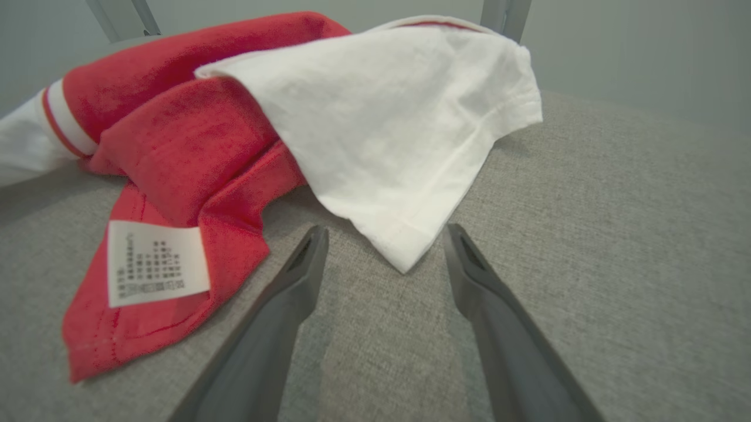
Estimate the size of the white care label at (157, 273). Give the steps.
True size: about 2.6 cm
Opposite edges: (155, 225), (159, 300)
Size in the image = sqrt((159 - 155)^2 + (300 - 225)^2) = 75 px
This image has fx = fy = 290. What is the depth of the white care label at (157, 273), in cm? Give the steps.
Distance = focal length * true size / size in the image = 290 * 2.6 / 75 = 10.1 cm
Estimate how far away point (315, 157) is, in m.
0.12
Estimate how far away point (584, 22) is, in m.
0.43
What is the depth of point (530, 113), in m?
0.15
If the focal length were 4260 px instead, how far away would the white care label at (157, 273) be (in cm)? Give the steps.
Distance = focal length * true size / size in the image = 4260 * 2.6 / 75 = 147.7 cm
